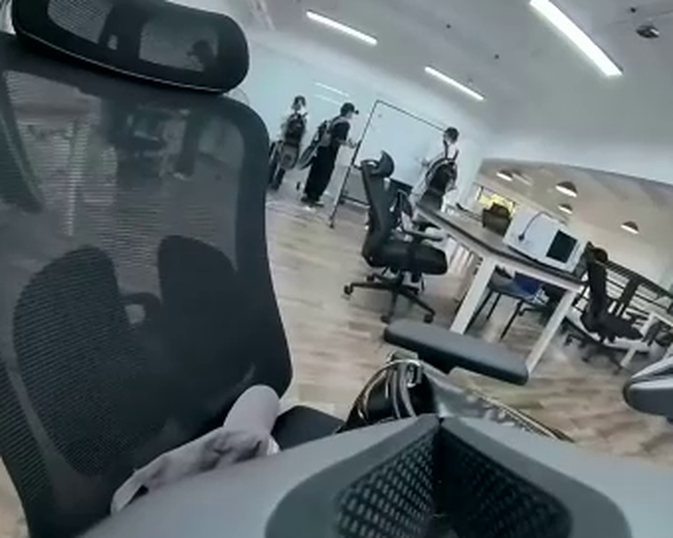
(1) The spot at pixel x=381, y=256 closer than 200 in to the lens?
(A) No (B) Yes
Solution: B
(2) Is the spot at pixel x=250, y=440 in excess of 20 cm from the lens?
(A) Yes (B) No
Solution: A
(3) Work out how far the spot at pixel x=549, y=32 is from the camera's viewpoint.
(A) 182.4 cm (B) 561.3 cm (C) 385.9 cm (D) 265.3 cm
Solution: D
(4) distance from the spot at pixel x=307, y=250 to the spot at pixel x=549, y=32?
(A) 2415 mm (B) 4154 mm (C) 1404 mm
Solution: B
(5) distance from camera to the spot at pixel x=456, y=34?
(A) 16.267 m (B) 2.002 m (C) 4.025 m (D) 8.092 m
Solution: C
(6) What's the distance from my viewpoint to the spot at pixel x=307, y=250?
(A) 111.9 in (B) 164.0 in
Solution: A
